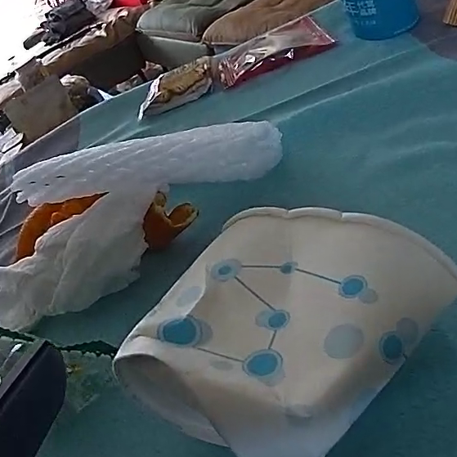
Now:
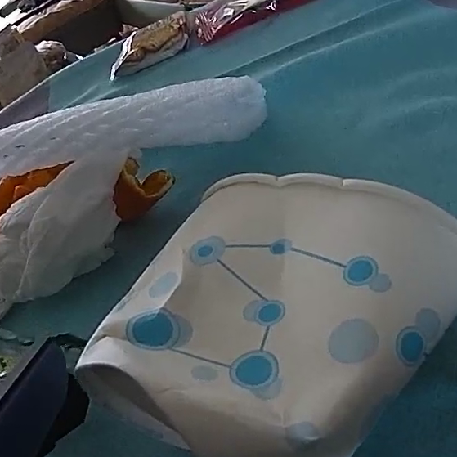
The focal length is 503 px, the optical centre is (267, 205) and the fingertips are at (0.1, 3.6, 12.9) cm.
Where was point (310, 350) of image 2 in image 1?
[309, 348]
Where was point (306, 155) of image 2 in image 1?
[313, 192]
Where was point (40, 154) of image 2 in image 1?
[78, 184]
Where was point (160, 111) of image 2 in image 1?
[187, 151]
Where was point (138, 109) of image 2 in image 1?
[168, 149]
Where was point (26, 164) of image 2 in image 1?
[65, 193]
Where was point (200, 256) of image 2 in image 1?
[220, 274]
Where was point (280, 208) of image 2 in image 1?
[289, 236]
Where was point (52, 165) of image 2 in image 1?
[88, 195]
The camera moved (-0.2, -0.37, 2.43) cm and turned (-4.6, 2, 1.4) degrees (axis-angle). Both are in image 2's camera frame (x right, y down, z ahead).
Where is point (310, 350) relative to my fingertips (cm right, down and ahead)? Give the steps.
Same point in image 1: (309, 348)
Lens distortion: small
With the camera's turn undone = (309, 348) rotated by (4.6, -2, -1.4) degrees = (294, 304)
Disparity in y = 304 - 350 = -46 px
Pixels from centre = 304 - 205 = 99 px
Depth = (focal length · move down - pixels from centre · move ahead) / disparity = (503 · (-0.37) - 99 · 2.43) / (-46) = (-186.11 - 240.57) / (-46) = -426.68 / (-46) = 9.3 cm
Right of the camera = (x - centre x) · depth / focal length = (310 - 267) · 9.3 / 503 = 0.8 cm
Down from the camera = (y - centre y) · depth / focal length = (350 - 205) · 9.3 / 503 = 2.7 cm
From the fingertips = (right, down, depth) - fingertips = (0.8, 2.7, 9.3) - (0.1, 3.6, 12.9) = (0.7, -0.9, -3.6) cm
Would the fingertips close on that exact spot? no
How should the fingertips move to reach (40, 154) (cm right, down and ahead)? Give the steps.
Same point in image 1: (78, 184)
Lens distortion: too large to triangulate
Depth by eye ≈ 18.2 cm
Right of the camera ≈ -8.9 cm
Down from the camera ≈ -2.0 cm
From the fingertips = (right, down, depth) - fingertips = (-8.9, -2.0, 18.2) - (0.1, 3.6, 12.9) = (-9.0, -5.6, 5.3) cm
Would the fingertips close on that exact spot? no
